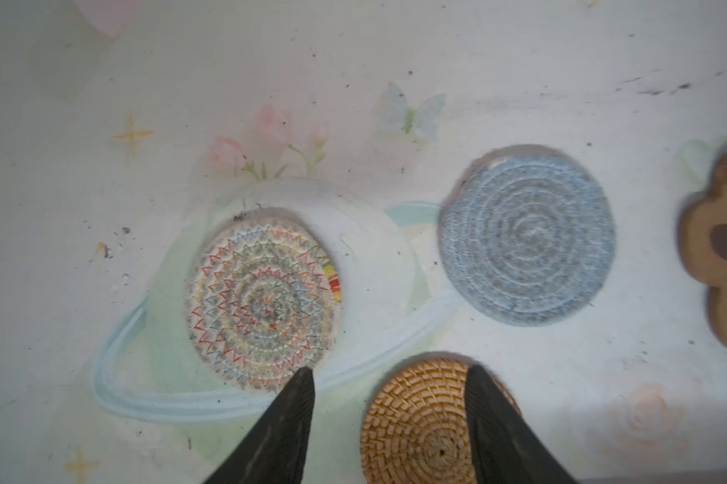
Q: How far in the gripper's pointing direction does the rattan coaster at 416,420 lie beyond the fingertips in centimeters?
A: ~4.7 cm
Q: How far in the gripper's pointing direction does the patterned at 260,299 lie beyond the fingertips in centimeters?
A: ~8.8 cm
Q: image from the wrist: is it up or down to get on the rattan coaster at 416,420
A: down
Q: Left of the end effector or right of it, where's the rattan coaster at 416,420?
A: right
Q: Would you say the patterned at 260,299 is left or right of the gripper?
A: left
